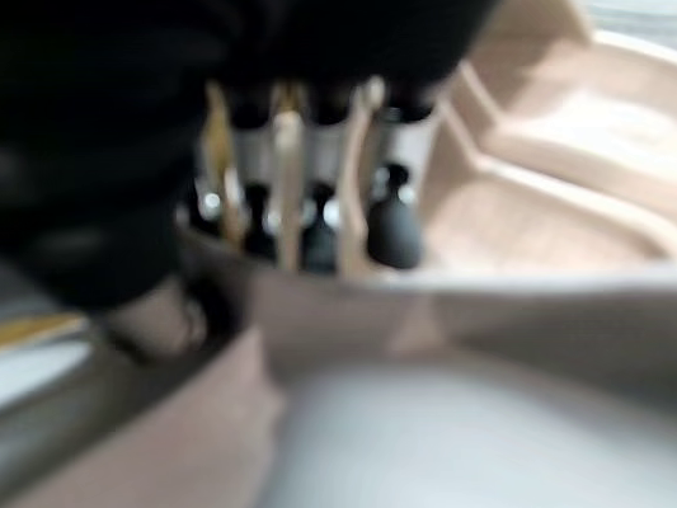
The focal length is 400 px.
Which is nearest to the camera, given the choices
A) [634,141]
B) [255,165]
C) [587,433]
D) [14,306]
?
[14,306]

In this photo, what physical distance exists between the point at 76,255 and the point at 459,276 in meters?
0.08

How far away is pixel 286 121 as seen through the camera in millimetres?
114

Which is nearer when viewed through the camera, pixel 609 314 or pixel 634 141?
pixel 609 314

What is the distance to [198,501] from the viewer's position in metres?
0.09

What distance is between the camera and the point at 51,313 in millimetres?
76

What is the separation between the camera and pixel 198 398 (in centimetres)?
10.1

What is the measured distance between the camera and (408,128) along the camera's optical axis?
0.10m

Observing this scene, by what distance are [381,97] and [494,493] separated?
0.295 feet

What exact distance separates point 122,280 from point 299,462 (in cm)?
5.9

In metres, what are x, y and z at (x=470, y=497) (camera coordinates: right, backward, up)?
(0.027, -0.084, -0.050)

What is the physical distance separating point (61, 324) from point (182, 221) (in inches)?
5.28

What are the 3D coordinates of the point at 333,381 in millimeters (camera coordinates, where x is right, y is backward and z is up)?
(-1, -107, -34)

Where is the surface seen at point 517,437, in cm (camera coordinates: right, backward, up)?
(3.9, -9.2, -4.1)

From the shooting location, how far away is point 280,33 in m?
0.07

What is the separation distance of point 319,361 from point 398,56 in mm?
76

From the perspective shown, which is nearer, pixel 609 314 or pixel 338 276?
pixel 609 314

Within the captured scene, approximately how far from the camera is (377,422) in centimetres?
9.8

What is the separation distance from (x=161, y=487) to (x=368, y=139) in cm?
10.5

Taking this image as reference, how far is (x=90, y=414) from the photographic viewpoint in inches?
4.35

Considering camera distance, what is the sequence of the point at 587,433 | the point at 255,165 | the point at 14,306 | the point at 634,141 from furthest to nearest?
the point at 634,141 > the point at 255,165 > the point at 587,433 > the point at 14,306

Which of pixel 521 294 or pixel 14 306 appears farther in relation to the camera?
pixel 521 294

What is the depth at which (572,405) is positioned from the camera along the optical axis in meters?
0.10
